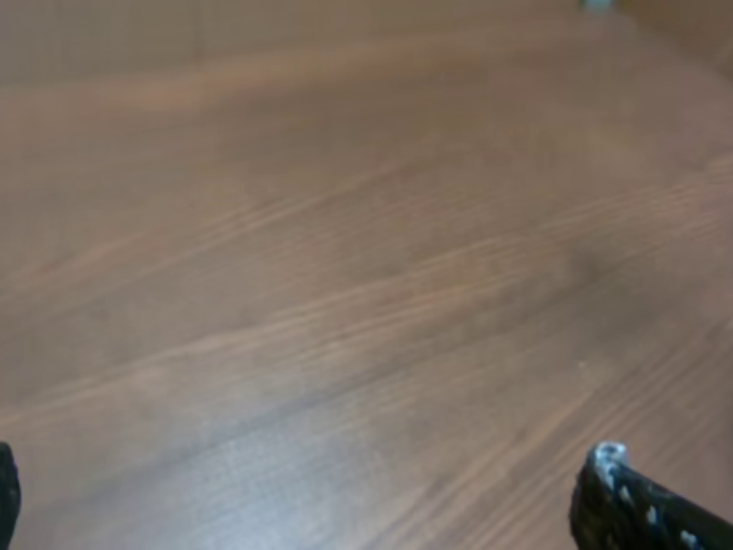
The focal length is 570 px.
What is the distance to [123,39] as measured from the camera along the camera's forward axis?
60.0cm

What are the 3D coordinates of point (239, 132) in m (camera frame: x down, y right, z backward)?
(-0.148, -0.132, -0.584)

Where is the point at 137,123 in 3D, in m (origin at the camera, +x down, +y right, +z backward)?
(-0.154, -0.232, -0.557)

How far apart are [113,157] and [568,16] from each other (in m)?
0.777

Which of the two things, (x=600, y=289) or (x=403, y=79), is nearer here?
(x=600, y=289)

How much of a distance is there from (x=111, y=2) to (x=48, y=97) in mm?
119

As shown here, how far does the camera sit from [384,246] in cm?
52.3

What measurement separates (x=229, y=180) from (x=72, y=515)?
0.320 meters

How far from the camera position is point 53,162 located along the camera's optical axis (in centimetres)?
49.6

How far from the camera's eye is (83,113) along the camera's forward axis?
54.9 cm

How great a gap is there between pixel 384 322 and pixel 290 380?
0.315 feet

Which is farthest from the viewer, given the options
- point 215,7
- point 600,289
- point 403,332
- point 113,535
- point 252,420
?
point 215,7

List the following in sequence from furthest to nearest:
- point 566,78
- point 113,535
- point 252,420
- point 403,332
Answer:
point 566,78 > point 403,332 > point 252,420 > point 113,535

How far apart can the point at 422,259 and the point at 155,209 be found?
0.242m

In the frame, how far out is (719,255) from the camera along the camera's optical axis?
624 millimetres

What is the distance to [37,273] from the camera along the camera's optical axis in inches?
16.43

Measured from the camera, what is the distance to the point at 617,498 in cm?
8.7

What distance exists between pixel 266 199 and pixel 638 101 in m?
0.566

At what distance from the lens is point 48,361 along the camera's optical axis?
1.224ft

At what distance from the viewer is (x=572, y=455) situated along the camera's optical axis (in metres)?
0.427

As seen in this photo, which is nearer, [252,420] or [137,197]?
[252,420]

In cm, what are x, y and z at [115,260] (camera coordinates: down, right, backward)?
(-1.1, -20.3, -44.2)

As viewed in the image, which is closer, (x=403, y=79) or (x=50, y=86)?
(x=50, y=86)
